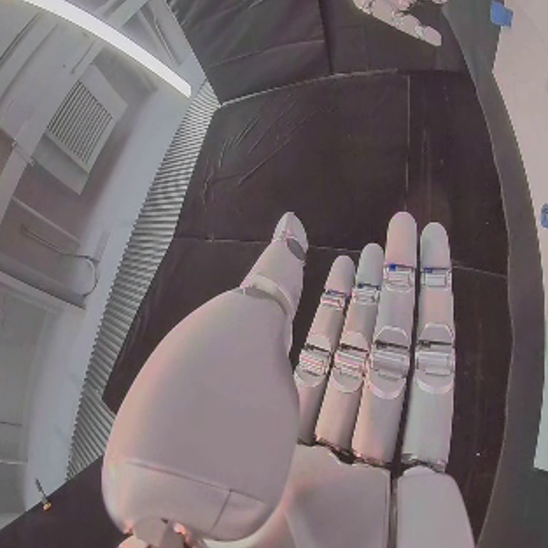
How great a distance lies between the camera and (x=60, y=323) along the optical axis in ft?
4.466

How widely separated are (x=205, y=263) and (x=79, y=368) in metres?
1.215

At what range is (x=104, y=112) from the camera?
170.3 cm

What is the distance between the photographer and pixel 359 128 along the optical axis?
89.3 centimetres

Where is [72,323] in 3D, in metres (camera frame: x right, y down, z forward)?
(-1.539, 0.261, 1.402)

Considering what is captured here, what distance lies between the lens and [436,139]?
74.4 cm

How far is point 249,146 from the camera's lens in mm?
1130

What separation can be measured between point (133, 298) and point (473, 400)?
1.542 m

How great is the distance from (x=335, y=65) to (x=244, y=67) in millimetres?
489

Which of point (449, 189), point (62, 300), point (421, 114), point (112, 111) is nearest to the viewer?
point (449, 189)

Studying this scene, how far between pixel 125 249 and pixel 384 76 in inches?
68.16

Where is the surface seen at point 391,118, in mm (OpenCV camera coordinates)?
(483, -525, 852)

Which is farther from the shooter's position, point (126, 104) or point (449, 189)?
point (126, 104)

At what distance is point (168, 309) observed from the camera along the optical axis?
984 millimetres

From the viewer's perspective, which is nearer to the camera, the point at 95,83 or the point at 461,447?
the point at 461,447

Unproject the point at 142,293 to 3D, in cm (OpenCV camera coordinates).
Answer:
(-72.5, 7.3, 119.0)

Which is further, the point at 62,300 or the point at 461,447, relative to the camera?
the point at 62,300

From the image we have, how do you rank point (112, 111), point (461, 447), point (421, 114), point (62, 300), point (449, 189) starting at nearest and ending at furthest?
point (461, 447), point (449, 189), point (421, 114), point (62, 300), point (112, 111)

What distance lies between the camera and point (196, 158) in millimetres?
1307

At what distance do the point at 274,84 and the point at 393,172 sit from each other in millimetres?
814

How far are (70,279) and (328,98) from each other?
2123 mm

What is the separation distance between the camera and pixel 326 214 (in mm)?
830

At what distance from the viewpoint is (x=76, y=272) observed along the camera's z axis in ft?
5.103
